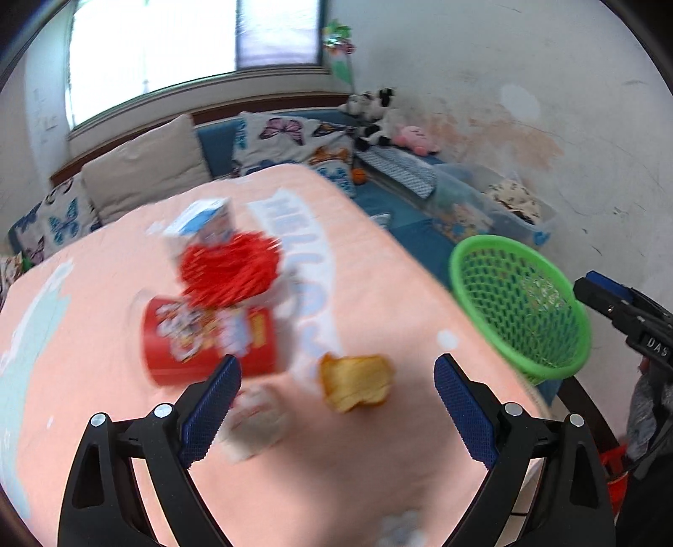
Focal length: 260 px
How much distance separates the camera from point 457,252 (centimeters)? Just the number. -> 34.4
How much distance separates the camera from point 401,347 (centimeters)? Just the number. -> 24.1
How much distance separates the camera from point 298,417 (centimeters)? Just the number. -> 18.9
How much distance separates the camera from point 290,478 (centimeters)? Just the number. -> 15.2
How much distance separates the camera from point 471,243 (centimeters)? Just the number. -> 36.9
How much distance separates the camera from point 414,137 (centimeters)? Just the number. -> 103.7
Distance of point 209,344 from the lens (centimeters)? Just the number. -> 16.7
